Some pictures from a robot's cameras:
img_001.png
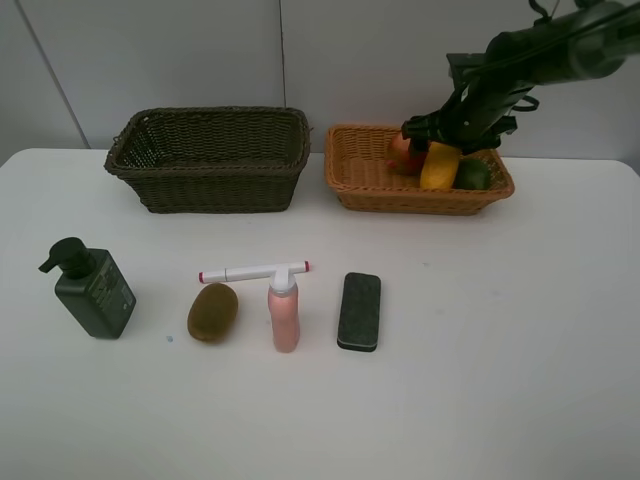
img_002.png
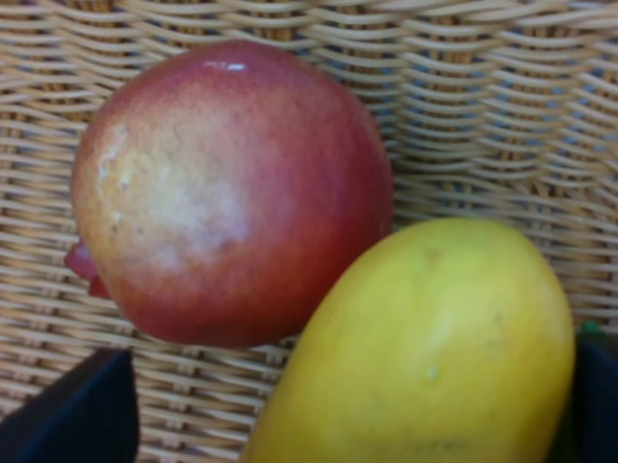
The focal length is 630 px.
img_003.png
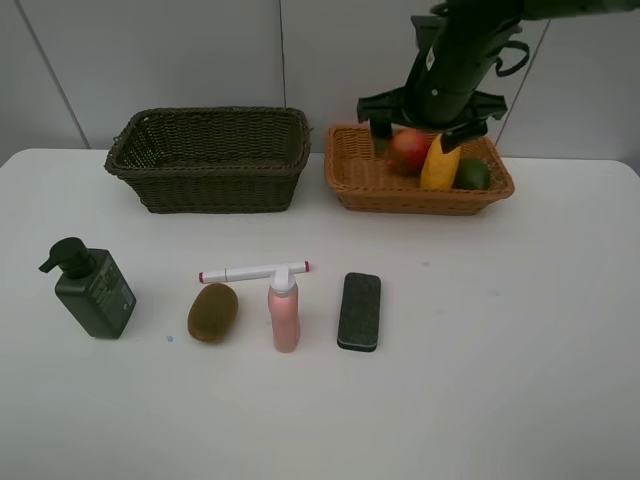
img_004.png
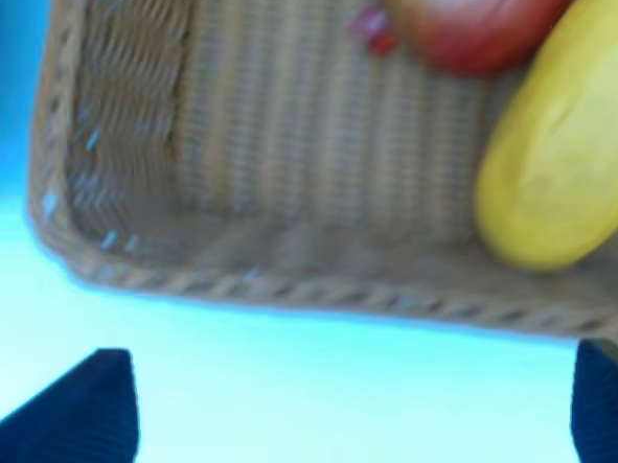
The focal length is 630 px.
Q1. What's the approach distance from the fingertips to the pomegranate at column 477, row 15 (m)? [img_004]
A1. 0.152 m

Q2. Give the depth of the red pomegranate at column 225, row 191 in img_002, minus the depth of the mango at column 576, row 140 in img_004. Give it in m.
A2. -0.089 m

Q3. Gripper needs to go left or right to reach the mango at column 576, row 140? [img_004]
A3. Right

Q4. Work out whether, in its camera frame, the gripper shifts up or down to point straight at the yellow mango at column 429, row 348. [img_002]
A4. Up

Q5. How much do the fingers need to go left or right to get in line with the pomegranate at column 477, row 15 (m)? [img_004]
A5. Right 0.055 m

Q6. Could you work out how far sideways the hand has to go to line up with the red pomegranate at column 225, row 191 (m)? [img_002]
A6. Left 0.025 m

